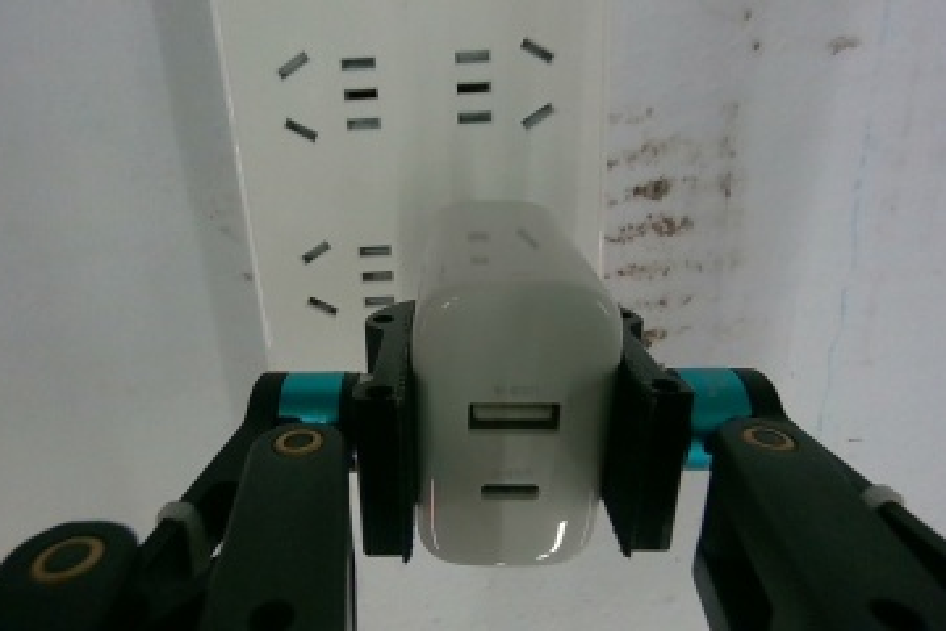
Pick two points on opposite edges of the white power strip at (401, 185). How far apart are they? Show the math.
True size ≈ 8.3 cm
Endpoints: (245, 185), (600, 185)
Size in the image = 600 − 245 = 355 px
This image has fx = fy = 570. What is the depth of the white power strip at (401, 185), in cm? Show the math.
Depth = focal length × true size ÷ size in the image = 570 × 8.3 ÷ 355 = 13.3 cm
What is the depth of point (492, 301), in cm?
8.1
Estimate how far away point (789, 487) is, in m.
0.062
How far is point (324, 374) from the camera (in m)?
0.091
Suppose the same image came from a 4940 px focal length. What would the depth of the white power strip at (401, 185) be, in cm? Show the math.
Depth = focal length × true size ÷ size in the image = 4940 × 8.3 ÷ 355 = 115.5 cm
